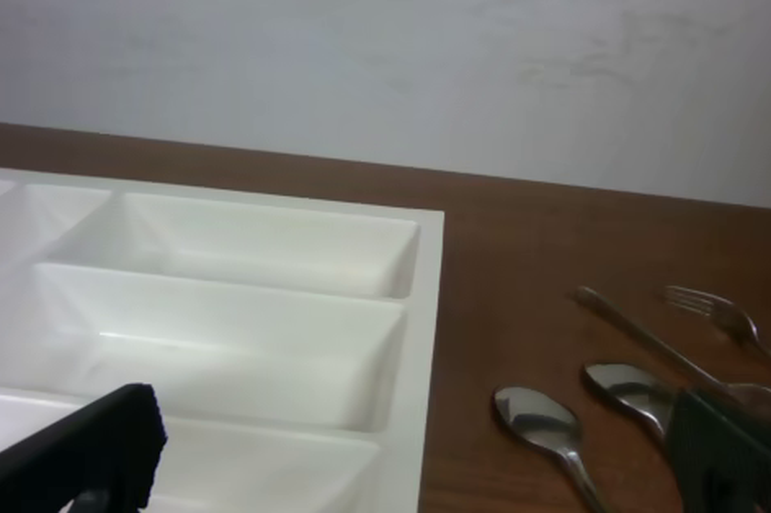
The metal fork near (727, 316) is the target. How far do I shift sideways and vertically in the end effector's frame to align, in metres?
0.251 m to the right / 0.173 m down
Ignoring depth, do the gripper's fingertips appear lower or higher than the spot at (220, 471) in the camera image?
higher
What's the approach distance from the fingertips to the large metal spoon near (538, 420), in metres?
0.164 m
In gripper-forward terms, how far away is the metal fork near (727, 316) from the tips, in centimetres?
27.7 cm
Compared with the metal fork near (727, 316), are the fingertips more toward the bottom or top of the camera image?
bottom
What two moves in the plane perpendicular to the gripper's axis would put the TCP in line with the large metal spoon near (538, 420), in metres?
0.076 m to the right / 0.169 m down
